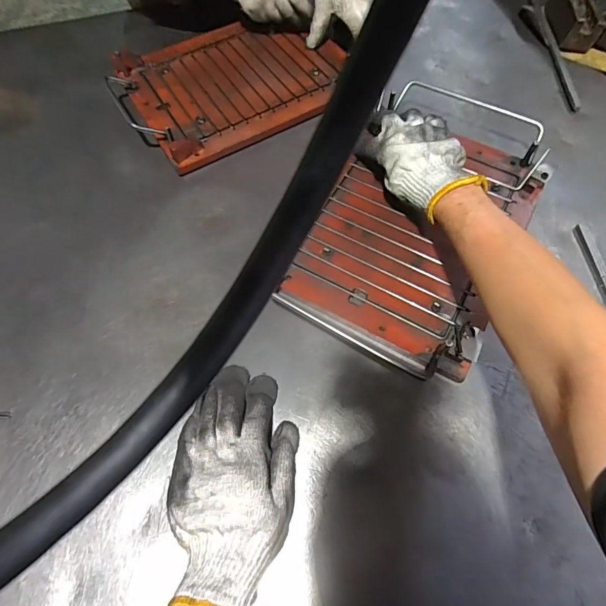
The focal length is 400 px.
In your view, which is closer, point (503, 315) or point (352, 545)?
point (503, 315)

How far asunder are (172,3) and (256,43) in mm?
196

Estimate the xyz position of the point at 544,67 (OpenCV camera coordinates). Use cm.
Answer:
(35.4, -34.4, 58.8)

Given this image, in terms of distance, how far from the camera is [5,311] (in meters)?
0.427

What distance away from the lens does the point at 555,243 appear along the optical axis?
0.459 meters

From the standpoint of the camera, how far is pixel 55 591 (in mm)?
328

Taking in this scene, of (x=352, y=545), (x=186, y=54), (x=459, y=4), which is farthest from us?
(x=459, y=4)

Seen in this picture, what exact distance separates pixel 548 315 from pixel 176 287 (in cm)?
35.1

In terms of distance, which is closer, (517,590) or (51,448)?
(517,590)

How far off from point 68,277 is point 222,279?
17.3 centimetres

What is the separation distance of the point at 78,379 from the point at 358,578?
315 mm

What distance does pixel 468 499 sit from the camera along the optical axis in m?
0.354

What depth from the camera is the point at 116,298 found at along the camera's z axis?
1.442 feet

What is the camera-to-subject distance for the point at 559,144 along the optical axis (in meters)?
0.539

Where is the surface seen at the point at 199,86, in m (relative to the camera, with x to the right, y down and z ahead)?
(-0.147, -0.306, 0.567)

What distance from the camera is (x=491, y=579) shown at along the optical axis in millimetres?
330

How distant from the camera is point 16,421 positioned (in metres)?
0.382

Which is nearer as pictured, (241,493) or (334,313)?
(241,493)

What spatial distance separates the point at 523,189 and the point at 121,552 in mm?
555

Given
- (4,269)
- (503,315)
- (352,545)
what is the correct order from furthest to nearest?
1. (4,269)
2. (352,545)
3. (503,315)

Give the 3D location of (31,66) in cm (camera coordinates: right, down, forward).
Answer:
(-40.9, -35.5, 60.3)

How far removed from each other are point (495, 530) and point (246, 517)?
0.700 feet

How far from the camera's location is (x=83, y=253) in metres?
0.464
